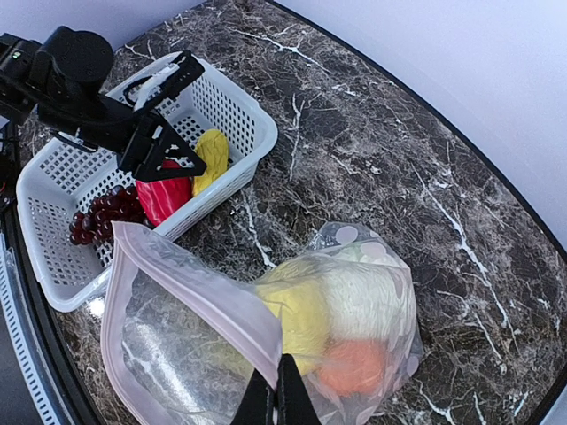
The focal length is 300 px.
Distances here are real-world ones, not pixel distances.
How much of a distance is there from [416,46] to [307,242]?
1.256 feet

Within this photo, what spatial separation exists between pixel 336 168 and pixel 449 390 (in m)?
0.347

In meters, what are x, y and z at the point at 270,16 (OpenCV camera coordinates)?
(-0.011, -0.456, 0.604)

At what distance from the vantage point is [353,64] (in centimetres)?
51.7

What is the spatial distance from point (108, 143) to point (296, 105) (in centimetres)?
30.8

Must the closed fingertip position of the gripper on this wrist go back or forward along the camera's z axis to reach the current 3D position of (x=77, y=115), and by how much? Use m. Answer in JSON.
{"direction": "forward", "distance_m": 0.146}

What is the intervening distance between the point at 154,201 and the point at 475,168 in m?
0.480

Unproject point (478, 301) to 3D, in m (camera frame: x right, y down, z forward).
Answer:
(0.277, 0.120, 0.338)

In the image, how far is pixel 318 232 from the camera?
1.300 feet

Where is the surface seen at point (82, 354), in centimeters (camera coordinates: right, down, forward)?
(-28.0, 20.6, 34.8)

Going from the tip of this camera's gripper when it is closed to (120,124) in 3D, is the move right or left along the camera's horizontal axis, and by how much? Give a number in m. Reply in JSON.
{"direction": "left", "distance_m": 0.162}

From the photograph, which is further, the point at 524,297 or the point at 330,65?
the point at 330,65

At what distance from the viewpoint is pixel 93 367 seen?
34.0cm

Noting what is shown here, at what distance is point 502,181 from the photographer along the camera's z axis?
405mm

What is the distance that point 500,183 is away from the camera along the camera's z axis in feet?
1.312

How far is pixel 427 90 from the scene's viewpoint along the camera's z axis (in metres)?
0.473

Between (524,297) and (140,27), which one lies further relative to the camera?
(140,27)

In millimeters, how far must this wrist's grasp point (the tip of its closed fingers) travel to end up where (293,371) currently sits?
16

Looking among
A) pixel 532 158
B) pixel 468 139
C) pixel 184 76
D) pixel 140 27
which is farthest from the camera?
pixel 140 27

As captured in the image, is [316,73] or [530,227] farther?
[316,73]

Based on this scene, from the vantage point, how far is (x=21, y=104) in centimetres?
20.7

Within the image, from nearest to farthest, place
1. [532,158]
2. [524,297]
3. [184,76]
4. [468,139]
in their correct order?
[184,76] → [524,297] → [532,158] → [468,139]

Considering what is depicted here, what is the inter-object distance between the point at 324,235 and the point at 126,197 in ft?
0.899

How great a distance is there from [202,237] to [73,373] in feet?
0.959

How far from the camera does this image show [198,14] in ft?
2.094

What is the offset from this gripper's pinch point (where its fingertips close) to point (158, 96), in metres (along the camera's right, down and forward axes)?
(-0.125, -0.176, 0.197)

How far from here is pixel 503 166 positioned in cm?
41.4
